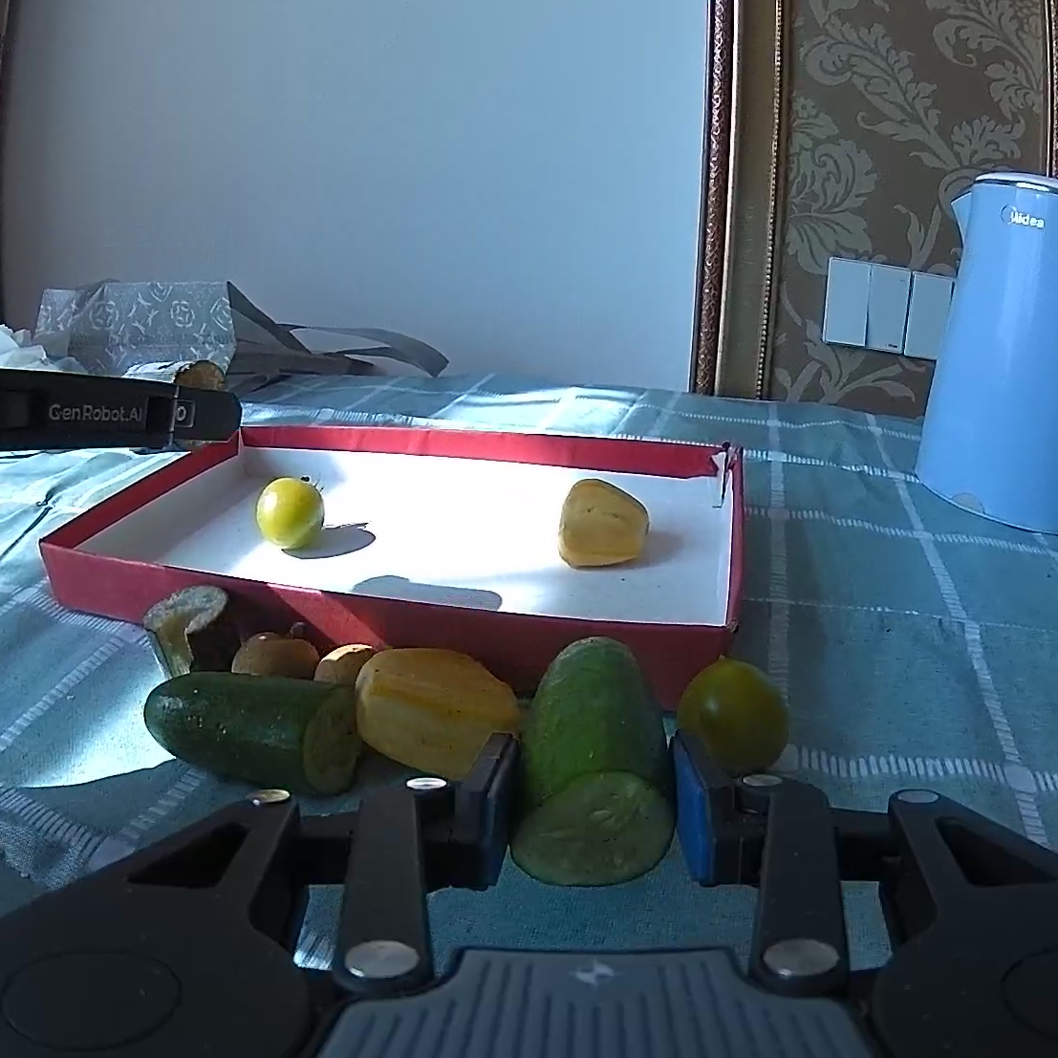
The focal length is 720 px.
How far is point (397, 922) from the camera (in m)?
0.062
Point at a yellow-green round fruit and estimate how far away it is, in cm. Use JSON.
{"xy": [289, 513], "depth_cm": 32.1}
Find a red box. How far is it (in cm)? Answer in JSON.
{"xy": [458, 508], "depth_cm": 37.9}
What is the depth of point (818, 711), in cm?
24.4
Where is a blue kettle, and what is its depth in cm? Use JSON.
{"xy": [1031, 431], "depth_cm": 38.9}
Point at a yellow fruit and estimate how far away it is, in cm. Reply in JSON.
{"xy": [601, 530], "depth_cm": 32.4}
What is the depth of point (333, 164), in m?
0.752
